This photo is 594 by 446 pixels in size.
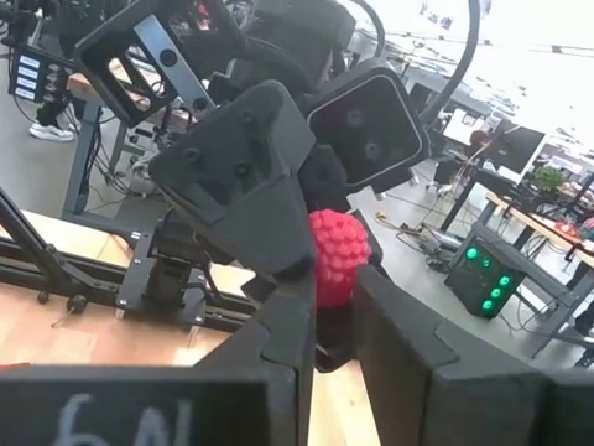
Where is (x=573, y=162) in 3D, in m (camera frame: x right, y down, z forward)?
(2.495, -0.543, 3.665)

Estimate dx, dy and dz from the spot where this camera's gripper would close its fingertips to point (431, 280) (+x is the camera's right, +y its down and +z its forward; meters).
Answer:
(1.132, 0.472, 3.347)

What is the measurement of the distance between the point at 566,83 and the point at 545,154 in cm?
123.3

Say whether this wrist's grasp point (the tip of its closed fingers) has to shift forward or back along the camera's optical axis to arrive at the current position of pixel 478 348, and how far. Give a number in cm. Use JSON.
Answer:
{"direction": "back", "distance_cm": 4.5}

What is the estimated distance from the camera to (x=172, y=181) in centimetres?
15.1

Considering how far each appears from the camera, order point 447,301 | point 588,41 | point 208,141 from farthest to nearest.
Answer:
point 588,41, point 447,301, point 208,141

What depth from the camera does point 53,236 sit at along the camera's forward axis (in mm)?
632

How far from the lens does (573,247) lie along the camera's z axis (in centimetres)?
284.5

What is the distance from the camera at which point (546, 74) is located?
4524 millimetres

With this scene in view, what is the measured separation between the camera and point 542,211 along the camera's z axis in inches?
137.83

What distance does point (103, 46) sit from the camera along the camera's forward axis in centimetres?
15.8

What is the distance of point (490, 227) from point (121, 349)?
12.548 feet

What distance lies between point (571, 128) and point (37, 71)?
4569mm

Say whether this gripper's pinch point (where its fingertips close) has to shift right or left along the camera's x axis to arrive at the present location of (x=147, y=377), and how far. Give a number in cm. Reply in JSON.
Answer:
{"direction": "left", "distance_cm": 2.1}

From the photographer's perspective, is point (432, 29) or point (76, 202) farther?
point (432, 29)

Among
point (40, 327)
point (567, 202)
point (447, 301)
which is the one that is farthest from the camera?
point (567, 202)

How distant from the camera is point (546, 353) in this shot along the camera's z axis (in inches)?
118.55

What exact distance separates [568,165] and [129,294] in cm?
419.2

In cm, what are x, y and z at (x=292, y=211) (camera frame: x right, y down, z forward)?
(-0.2, -0.4, 12.5)

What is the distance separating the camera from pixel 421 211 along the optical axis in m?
4.632

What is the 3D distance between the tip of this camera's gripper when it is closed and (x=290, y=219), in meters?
0.026

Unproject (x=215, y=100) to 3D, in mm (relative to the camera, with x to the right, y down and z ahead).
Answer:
(-36, -54, 175)

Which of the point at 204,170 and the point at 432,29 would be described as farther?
the point at 432,29

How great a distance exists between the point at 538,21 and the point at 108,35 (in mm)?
5643

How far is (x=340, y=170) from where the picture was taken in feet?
0.678

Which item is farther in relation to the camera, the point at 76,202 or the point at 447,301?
the point at 447,301

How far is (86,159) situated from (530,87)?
483.0 centimetres
